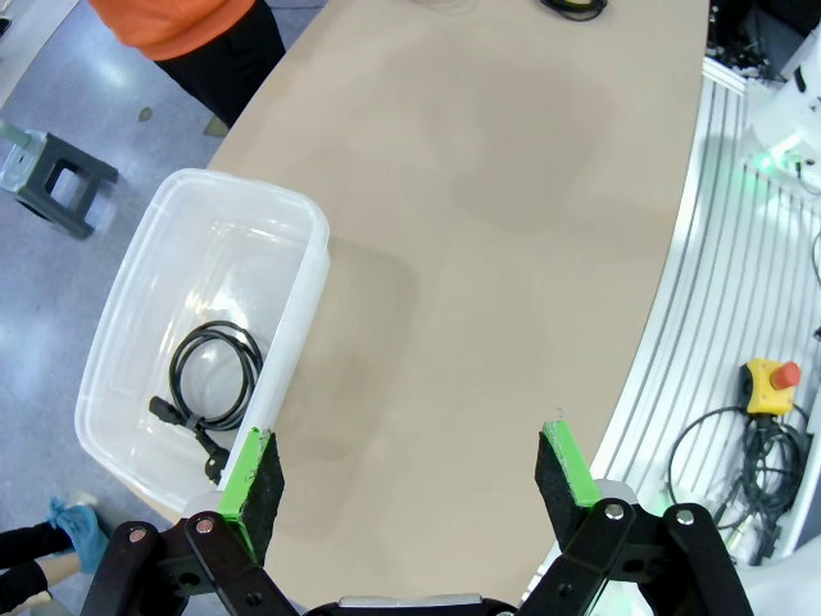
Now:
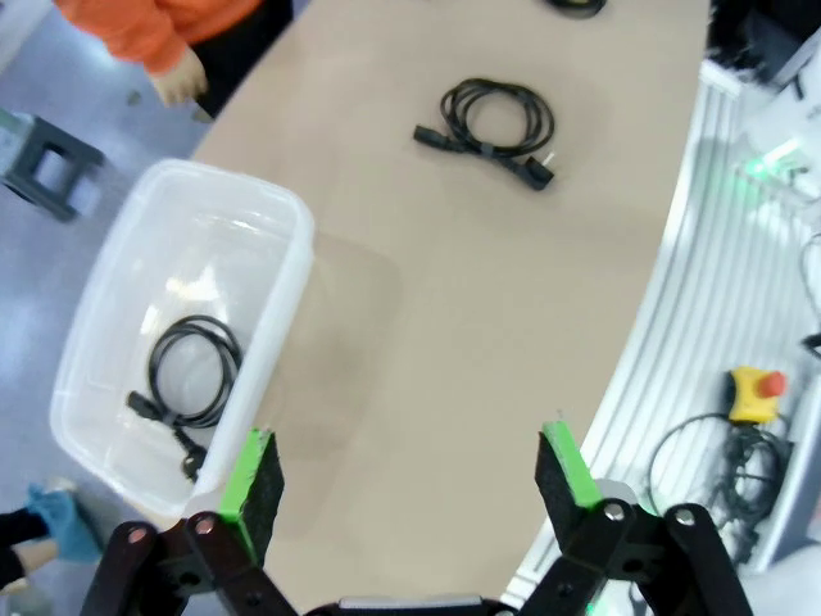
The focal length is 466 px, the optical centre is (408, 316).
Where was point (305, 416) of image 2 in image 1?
[326, 417]
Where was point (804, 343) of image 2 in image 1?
[817, 334]
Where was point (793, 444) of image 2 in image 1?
[812, 436]
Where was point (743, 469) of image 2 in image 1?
[763, 462]
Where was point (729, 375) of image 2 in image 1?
[745, 368]
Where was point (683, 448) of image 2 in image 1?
[702, 443]
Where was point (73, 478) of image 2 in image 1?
[95, 492]
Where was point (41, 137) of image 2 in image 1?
[55, 154]
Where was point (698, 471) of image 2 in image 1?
[718, 466]
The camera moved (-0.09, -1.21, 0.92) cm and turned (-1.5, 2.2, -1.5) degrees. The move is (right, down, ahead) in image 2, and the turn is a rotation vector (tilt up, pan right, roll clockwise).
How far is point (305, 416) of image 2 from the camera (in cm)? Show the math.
In image 1: (326, 417)
Lens distortion: small
With the camera's turn undone = (326, 417) rotated by (1.5, -2.2, 1.5) degrees = (305, 403)
Disparity in y = 403 − 416 = -13 px
Pixels from centre = 403 − 316 = 87 px
Depth = (focal length × move down − pixels from centre × move ahead) ÷ disparity = (466 × (-1.21) − 87 × 0.92) ÷ (-13) = (-563.86 − 80.04) ÷ (-13) = -643.9 ÷ (-13) = 49.5 cm
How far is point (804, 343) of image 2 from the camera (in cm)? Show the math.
In image 1: (817, 334)
Lens distortion: too large to triangulate
Depth by eye ≈ 56.9 cm
